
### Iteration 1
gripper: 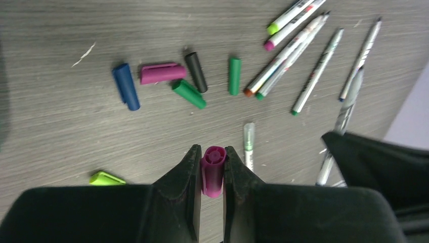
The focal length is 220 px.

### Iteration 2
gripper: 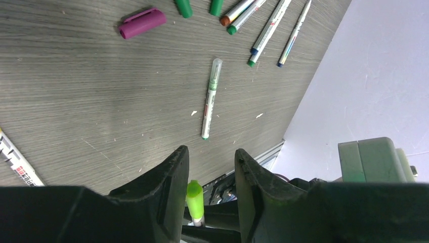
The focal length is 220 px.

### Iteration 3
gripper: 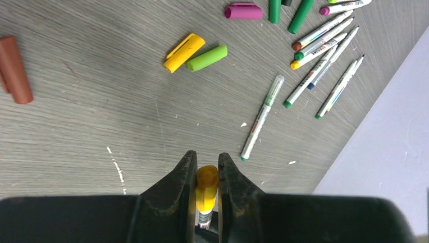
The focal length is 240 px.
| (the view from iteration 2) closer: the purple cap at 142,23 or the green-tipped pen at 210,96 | the purple cap |
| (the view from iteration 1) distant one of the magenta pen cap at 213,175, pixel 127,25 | pixel 127,25 |
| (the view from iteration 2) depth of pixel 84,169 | 22.5 centimeters |
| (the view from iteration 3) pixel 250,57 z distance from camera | 28.2 centimeters |
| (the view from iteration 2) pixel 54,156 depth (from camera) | 19.4 centimeters |
